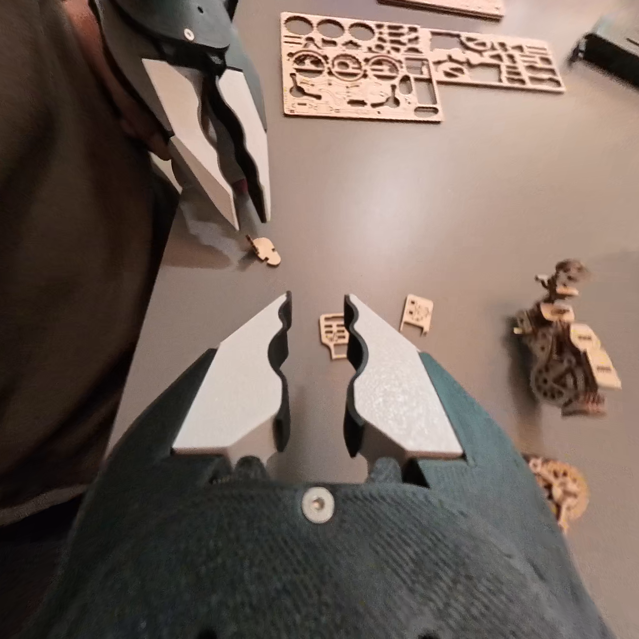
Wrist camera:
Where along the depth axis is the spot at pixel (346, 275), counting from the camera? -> ~22.2 cm
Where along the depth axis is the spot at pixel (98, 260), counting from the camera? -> ~19.6 cm
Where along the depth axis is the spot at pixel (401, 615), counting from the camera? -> ~3.8 cm
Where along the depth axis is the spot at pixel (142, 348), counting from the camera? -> ~18.9 cm
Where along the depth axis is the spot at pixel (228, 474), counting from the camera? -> ~6.5 cm
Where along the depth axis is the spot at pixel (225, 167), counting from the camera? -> ~22.3 cm
